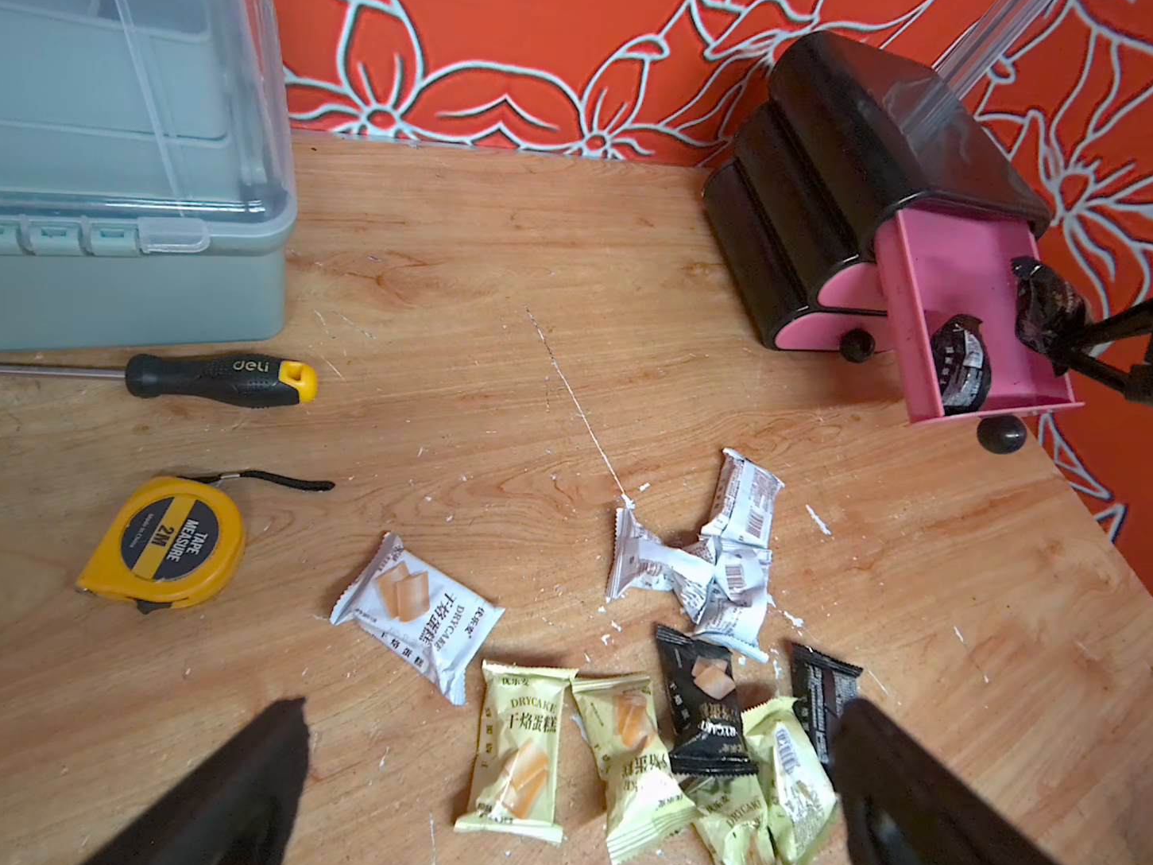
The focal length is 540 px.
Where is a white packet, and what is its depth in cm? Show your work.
Pixel: (421, 612)
Edge pixels: (359, 575), (475, 653)
Size in the image = √((475 - 359)² + (653 - 575)²) = 140 px
Actual size ≈ 7.6 cm
Distance = focal length × actual size / size in the image = 540 × 7.6 / 140 = 29.3 cm
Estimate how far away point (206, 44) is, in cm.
21.5
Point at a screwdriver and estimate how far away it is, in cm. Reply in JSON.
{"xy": [257, 381], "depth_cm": 32.0}
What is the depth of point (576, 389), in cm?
42.5
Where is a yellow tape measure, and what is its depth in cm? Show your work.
Pixel: (167, 556)
Edge pixels: (154, 479), (236, 568)
Size in the image = √((236 - 154)² + (568 - 479)²) = 121 px
Actual size ≈ 6.2 cm
Distance = focal length × actual size / size in the image = 540 × 6.2 / 121 = 27.7 cm
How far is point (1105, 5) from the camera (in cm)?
56.3
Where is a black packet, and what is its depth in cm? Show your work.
Pixel: (707, 719)
Edge pixels: (670, 704), (737, 695)
Size in the image = √((737 - 670)² + (704 - 695)²) = 68 px
Actual size ≈ 3.9 cm
Distance = focal length × actual size / size in the image = 540 × 3.9 / 68 = 31.0 cm
